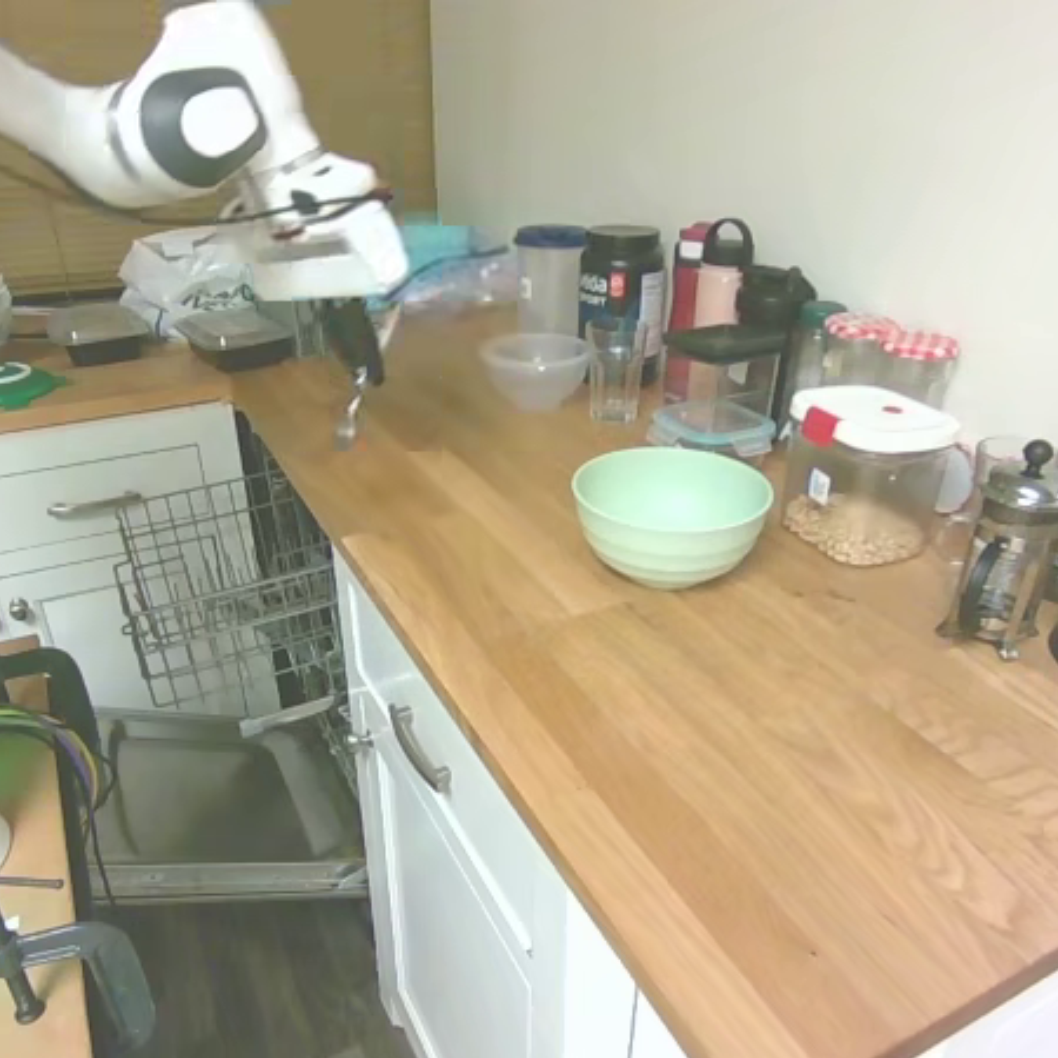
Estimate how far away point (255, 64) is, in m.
0.757
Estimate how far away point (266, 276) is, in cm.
91.7
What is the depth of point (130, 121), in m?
0.705
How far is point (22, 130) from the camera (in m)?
0.730
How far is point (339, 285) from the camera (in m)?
0.860
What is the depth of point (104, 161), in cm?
74.6
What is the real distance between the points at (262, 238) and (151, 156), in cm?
17.6
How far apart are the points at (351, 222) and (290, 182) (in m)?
0.065
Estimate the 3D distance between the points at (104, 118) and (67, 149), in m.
0.055
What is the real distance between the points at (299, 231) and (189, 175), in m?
0.127
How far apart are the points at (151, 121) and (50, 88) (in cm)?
11.9
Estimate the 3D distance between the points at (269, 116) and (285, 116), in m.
0.017
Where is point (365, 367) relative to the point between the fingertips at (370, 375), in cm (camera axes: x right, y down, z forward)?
-0.1, -0.3, -2.1
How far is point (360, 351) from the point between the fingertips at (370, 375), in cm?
3.7
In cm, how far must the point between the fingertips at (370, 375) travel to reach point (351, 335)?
5.3
